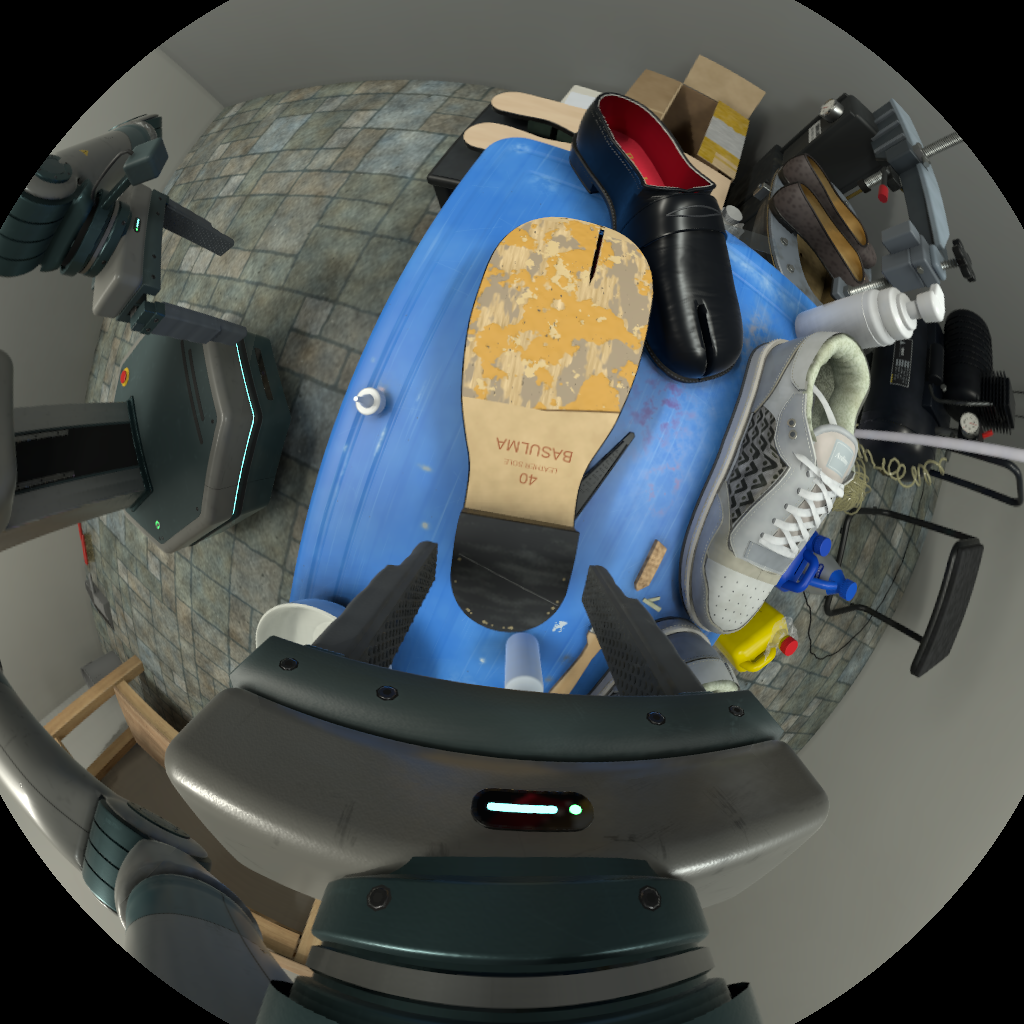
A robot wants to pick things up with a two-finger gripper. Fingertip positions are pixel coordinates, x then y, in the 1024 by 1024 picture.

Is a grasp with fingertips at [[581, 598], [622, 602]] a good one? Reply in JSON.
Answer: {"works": false, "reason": "misses"}

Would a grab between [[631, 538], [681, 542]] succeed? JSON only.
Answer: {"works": false, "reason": "blocked"}

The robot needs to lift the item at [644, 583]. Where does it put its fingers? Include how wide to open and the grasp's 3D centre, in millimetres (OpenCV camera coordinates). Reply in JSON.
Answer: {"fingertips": [[632, 559], [663, 571]], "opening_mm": 35, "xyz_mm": [124, 48, 301]}

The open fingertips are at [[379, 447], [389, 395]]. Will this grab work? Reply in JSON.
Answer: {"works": false, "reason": "slips"}

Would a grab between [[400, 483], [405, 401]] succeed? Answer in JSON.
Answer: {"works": false, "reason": "misses"}

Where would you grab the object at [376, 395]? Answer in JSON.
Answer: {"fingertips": [[365, 427], [377, 376]]}

